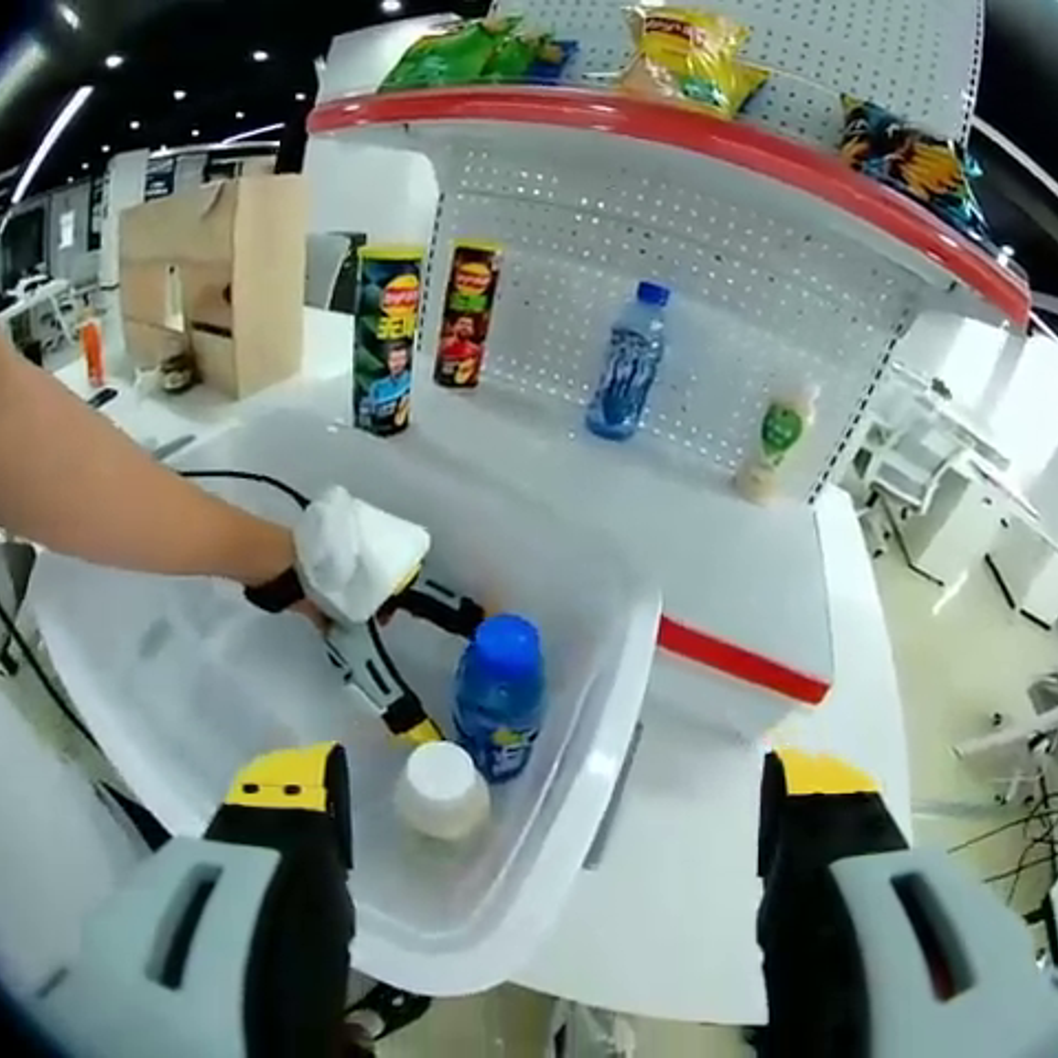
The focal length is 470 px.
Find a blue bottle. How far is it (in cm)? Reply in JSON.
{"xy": [638, 336], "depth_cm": 51.7}
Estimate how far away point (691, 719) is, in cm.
46.8
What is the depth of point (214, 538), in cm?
22.4
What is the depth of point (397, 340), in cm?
41.6
